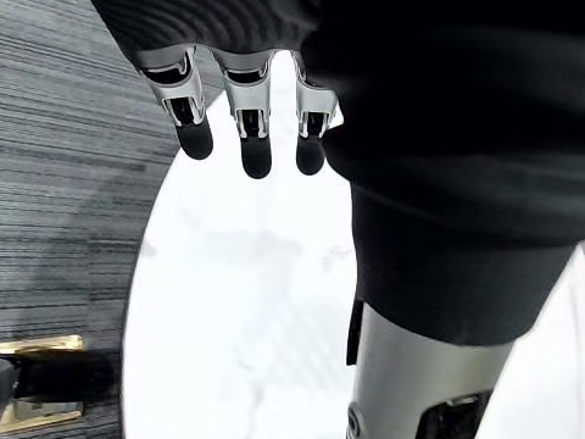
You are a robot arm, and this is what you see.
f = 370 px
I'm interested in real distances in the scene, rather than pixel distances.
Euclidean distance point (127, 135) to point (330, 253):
57.6 cm
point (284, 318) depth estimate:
30.4 cm
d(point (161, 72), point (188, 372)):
20.6 cm
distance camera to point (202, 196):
29.4 cm
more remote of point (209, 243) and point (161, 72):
Point (209, 243)
